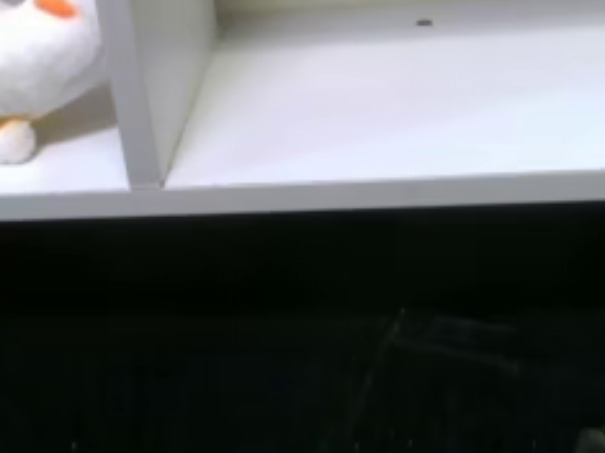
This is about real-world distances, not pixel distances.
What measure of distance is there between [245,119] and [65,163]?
0.079 meters

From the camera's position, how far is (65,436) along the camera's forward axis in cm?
33.0

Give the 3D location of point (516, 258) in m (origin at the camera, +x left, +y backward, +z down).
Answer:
(-0.097, -0.411, 0.014)

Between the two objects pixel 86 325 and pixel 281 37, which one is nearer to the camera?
pixel 86 325

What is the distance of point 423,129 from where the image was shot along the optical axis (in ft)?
1.114

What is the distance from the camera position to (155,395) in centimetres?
34.8

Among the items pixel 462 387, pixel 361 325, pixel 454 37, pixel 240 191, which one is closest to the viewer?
pixel 240 191

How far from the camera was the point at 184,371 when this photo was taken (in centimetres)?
35.9

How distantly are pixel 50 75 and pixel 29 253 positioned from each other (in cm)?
14.7

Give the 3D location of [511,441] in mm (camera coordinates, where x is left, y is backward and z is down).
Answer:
(-73, -321, 76)

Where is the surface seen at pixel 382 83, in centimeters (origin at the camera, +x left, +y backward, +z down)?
(-3.4, -38.3, -6.4)

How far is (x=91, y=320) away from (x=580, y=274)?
22.3cm

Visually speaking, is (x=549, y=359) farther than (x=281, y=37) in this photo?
No

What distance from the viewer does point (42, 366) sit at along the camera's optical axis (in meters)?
0.364

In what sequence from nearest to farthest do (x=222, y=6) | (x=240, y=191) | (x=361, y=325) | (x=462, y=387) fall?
(x=240, y=191), (x=462, y=387), (x=361, y=325), (x=222, y=6)

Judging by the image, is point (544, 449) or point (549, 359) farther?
point (549, 359)

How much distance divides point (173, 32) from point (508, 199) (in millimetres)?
147

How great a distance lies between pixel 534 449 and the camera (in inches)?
12.49

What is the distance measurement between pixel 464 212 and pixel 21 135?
0.680 feet

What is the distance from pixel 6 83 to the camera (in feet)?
1.055

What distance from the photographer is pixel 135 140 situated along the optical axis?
0.305 meters

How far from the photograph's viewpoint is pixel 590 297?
38.6 centimetres

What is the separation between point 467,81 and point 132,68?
0.522 feet
